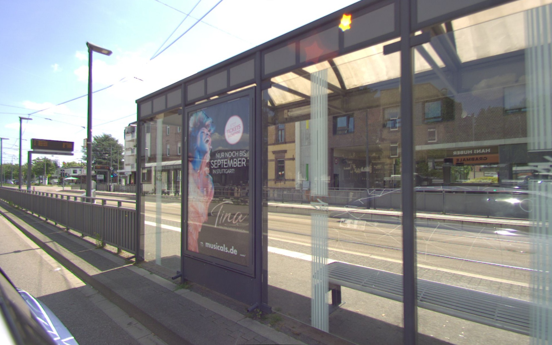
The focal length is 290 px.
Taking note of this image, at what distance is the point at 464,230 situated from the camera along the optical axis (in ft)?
29.8

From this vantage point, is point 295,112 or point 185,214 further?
point 185,214

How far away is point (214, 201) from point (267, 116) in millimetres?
16571

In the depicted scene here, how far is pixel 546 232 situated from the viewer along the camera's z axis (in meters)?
7.84

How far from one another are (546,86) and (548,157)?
360mm

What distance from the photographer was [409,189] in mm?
1862

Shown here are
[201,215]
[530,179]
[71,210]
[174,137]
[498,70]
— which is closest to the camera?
[498,70]

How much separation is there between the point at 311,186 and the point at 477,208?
11220 mm

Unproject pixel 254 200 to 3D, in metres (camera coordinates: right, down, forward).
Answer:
(-1.13, 1.85, 18.86)

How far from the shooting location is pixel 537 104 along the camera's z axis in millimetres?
1508

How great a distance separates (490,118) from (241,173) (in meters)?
21.1

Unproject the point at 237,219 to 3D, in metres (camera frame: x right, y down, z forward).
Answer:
(-1.49, 2.01, 12.26)

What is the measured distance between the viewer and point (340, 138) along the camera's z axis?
2.22m

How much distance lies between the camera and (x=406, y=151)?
1.90m

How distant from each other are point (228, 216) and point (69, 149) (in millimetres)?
8659

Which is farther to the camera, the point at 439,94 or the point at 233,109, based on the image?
the point at 439,94

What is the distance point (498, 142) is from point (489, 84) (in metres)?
19.1

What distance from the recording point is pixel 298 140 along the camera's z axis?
8.23ft

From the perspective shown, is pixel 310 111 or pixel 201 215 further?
pixel 201 215

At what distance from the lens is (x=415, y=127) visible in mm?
1824

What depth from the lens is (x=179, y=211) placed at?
16127 millimetres

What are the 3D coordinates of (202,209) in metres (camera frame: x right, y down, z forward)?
(-4.21, 2.23, 17.41)

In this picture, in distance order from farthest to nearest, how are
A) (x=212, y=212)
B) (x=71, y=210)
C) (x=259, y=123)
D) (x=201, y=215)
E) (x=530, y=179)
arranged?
1. (x=530, y=179)
2. (x=212, y=212)
3. (x=201, y=215)
4. (x=71, y=210)
5. (x=259, y=123)
